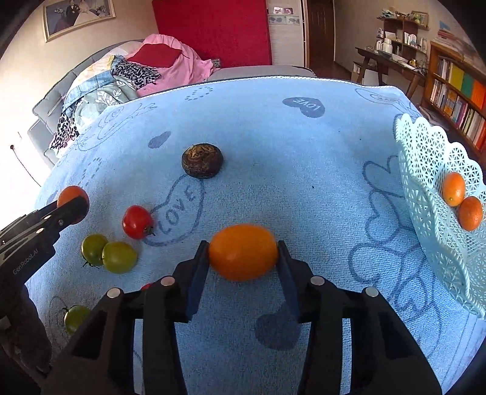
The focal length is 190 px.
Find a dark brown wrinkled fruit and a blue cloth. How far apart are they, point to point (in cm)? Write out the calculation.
Dark brown wrinkled fruit: pixel (201, 159), depth ≈ 16.8 cm
Blue cloth: pixel (309, 150), depth ≈ 18.4 cm
Gap across the image ≈ 11.0 cm
Depth gap = 18.4 - 16.8 = 1.6 cm
Straight-line distance = √(gap across the image² + depth gap²) = √(11.0² + 1.6²) = 11.1 cm
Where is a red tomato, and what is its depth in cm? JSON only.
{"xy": [137, 222], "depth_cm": 13.5}
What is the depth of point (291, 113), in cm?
23.1
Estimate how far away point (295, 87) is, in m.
0.296
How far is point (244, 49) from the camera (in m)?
2.127
